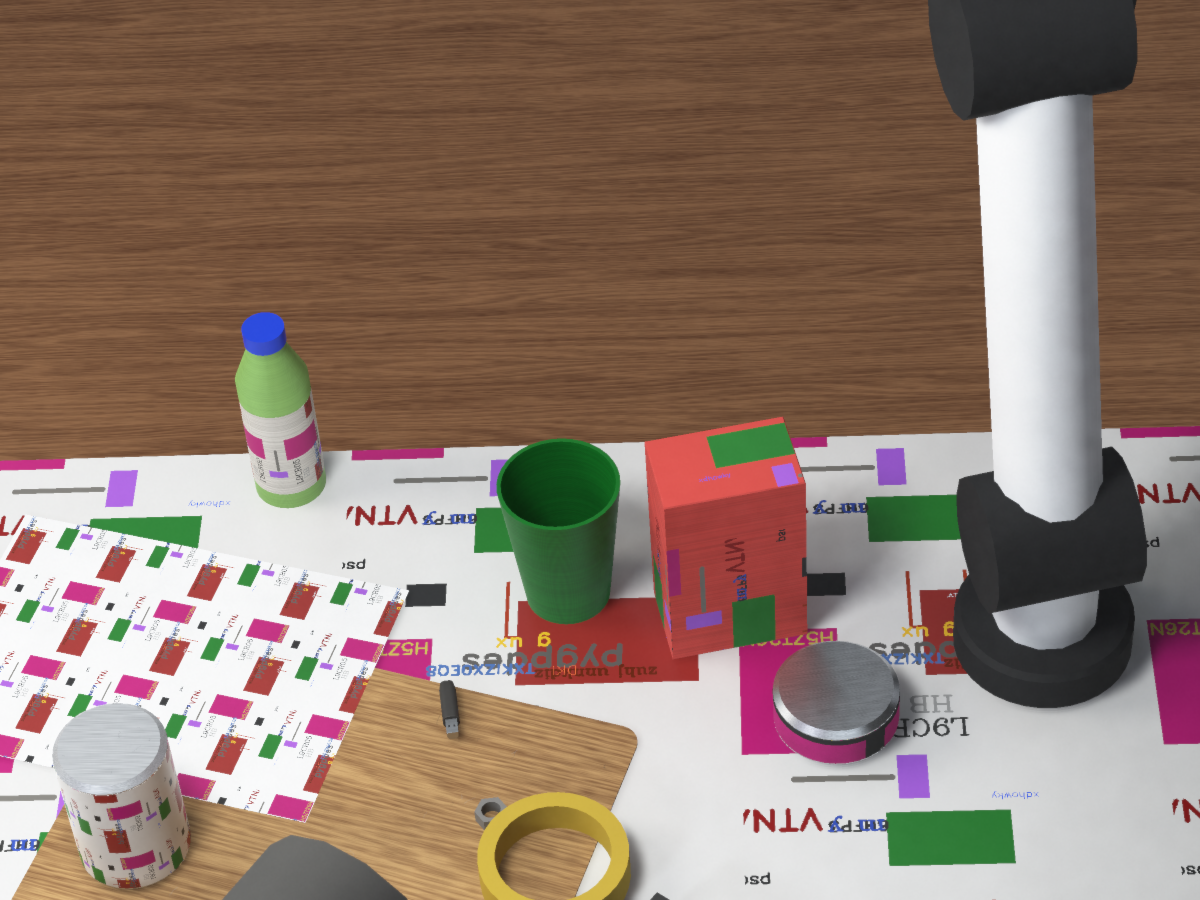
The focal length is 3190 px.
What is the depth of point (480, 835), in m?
2.111
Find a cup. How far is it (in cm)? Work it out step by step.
Pixel: (562, 525)
Edges: (545, 440), (595, 615)
Size in the image = sqrt((595 - 545)^2 + (615 - 440)^2) = 182 px
True size: about 13.1 cm
Depth = focal length * true size / size in the image = 3190 * 13.1 / 182 = 229.6 cm
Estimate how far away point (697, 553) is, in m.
2.132
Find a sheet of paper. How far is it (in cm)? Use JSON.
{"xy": [188, 656], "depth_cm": 223.0}
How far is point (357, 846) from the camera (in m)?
2.110
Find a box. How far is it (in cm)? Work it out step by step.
Pixel: (728, 536)
Edges: (651, 551), (805, 523)
Size in the image = sqrt((805 - 651)^2 + (551 - 523)^2) = 157 px
True size: about 10.9 cm
Depth = focal length * true size / size in the image = 3190 * 10.9 / 157 = 221.5 cm
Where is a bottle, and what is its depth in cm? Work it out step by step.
Pixel: (278, 416)
Edges: (242, 416), (313, 403)
Size in the image = sqrt((313 - 242)^2 + (416 - 403)^2) = 72 px
True size: about 5.1 cm
Depth = focal length * true size / size in the image = 3190 * 5.1 / 72 = 226.0 cm
